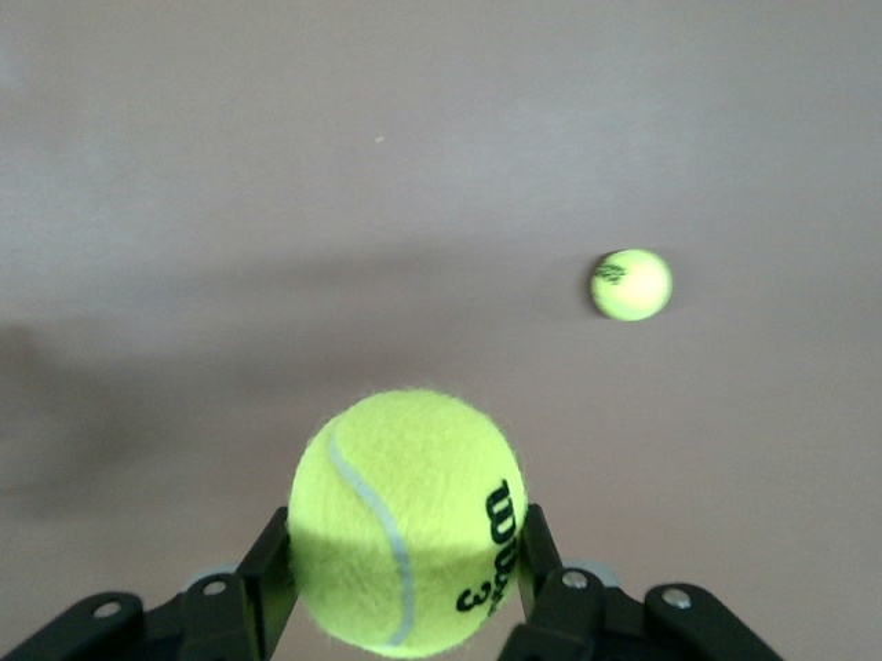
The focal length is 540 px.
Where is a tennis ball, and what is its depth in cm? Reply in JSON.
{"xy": [408, 506], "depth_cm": 11.7}
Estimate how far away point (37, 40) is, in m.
0.499
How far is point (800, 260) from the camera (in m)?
0.530
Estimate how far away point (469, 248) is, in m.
0.535
